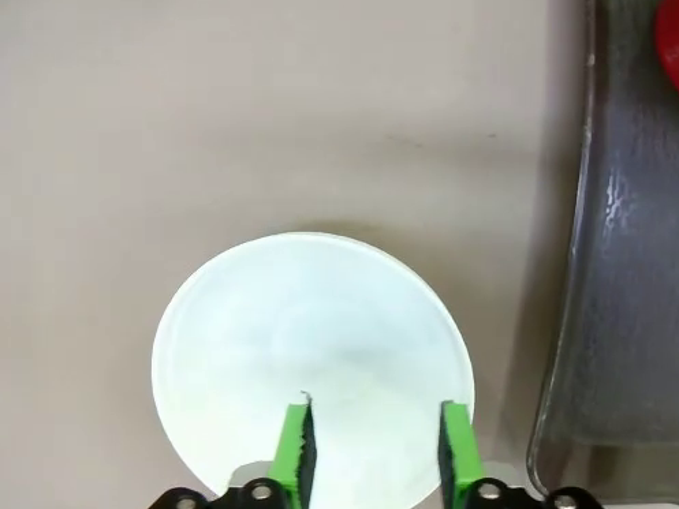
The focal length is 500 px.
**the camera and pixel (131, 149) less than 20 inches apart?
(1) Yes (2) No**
1

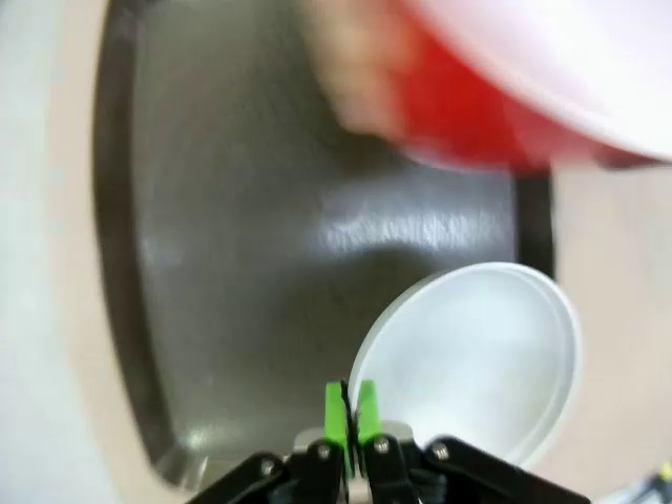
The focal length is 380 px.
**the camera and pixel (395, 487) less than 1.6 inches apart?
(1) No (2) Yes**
1

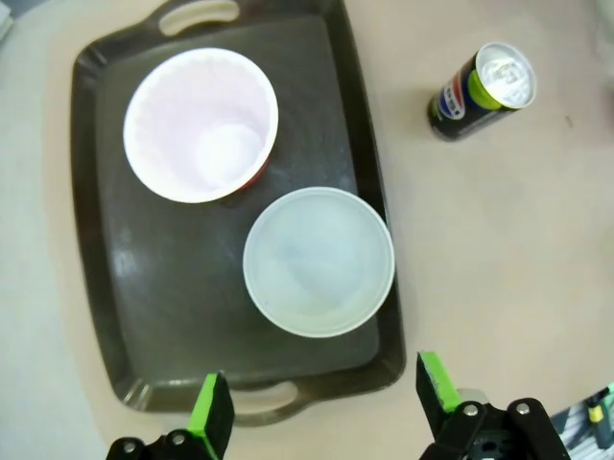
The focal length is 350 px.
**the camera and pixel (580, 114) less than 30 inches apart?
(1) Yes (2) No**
1

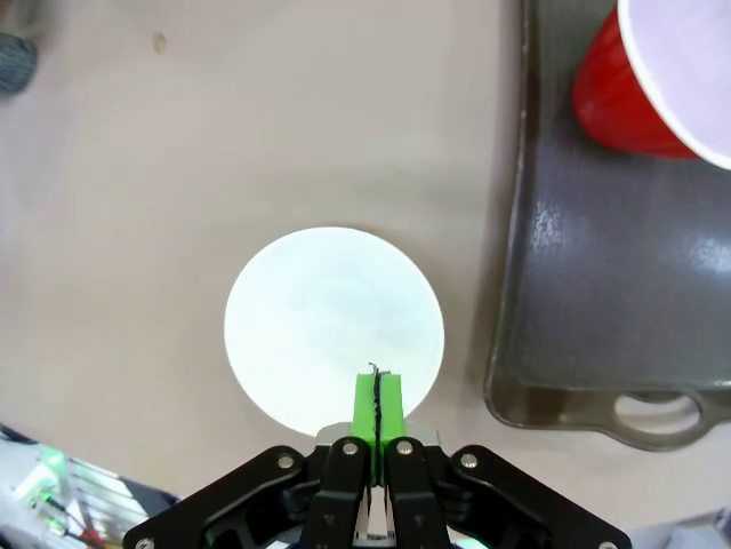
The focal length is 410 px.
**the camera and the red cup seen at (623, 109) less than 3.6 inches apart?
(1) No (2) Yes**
1

